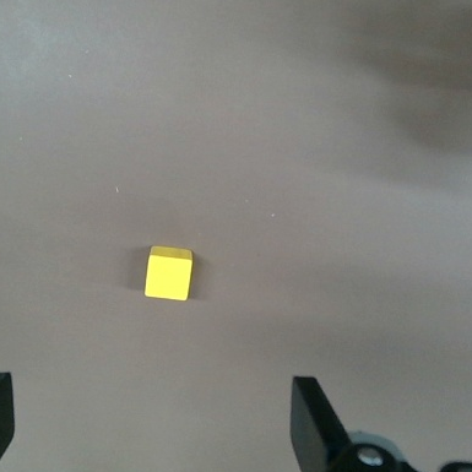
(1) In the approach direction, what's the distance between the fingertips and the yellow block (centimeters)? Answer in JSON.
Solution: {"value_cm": 37.2}
